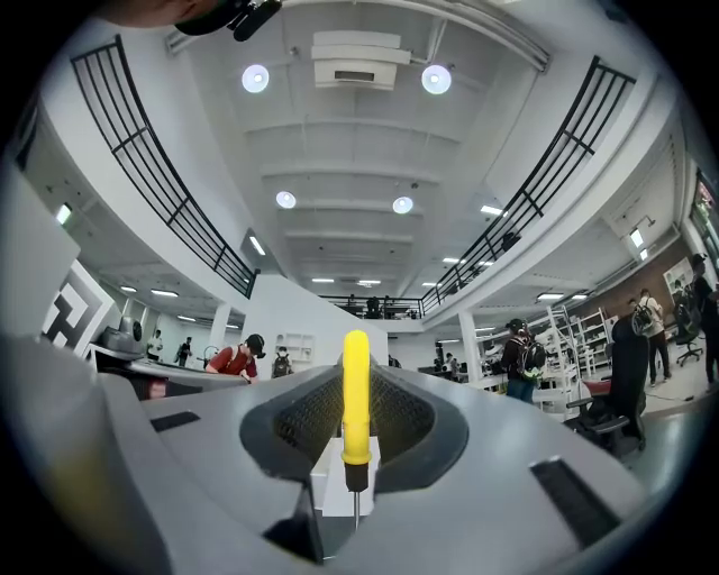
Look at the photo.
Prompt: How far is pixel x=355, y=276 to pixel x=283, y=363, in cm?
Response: 624cm

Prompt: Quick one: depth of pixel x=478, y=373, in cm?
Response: 286cm

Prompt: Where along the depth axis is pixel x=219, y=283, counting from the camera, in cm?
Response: 315cm

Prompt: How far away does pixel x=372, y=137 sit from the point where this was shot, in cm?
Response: 339cm

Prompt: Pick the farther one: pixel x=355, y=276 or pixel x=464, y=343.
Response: pixel x=355, y=276

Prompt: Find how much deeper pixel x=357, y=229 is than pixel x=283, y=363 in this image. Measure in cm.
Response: 340cm

